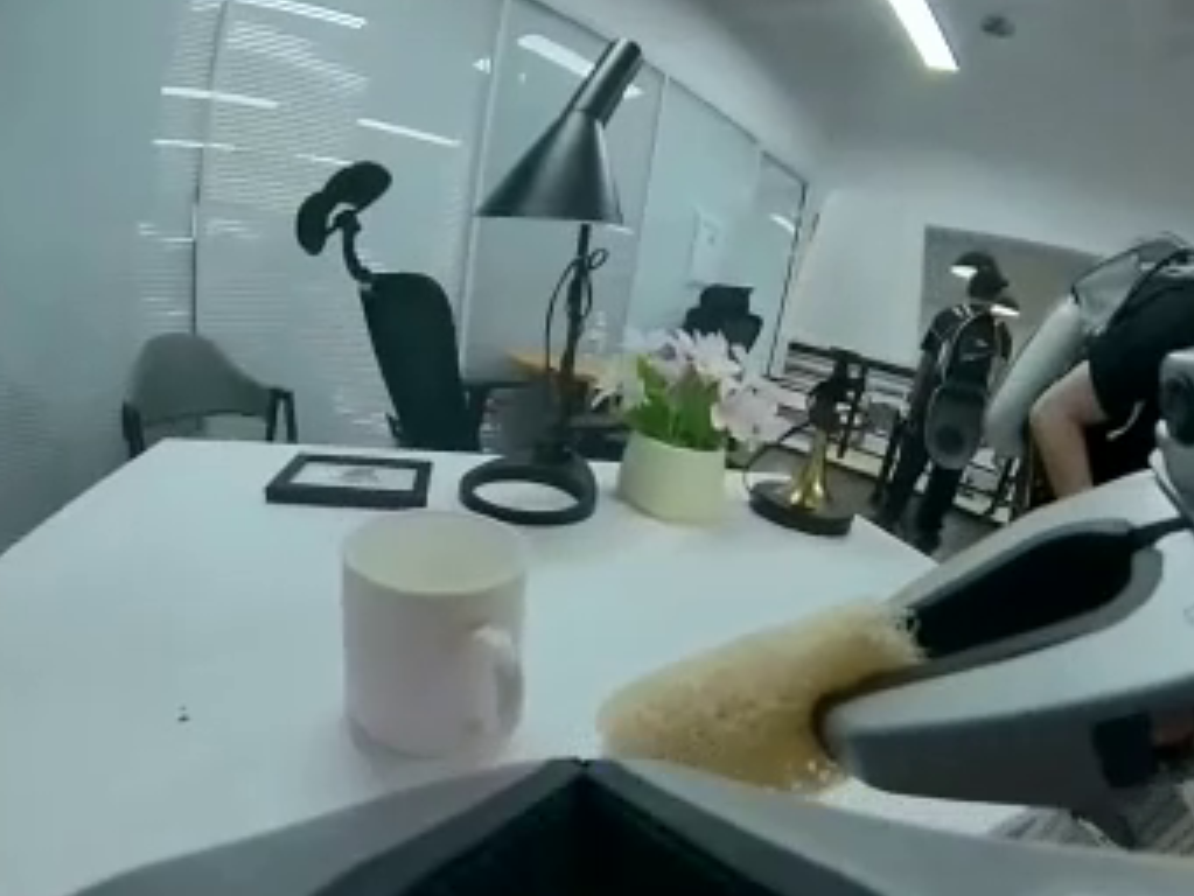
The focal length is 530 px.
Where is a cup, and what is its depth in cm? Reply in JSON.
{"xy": [432, 628], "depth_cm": 19.8}
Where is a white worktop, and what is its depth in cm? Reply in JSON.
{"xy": [113, 652], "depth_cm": 23.9}
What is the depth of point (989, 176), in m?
2.754
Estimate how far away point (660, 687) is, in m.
0.145
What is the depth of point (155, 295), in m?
1.444
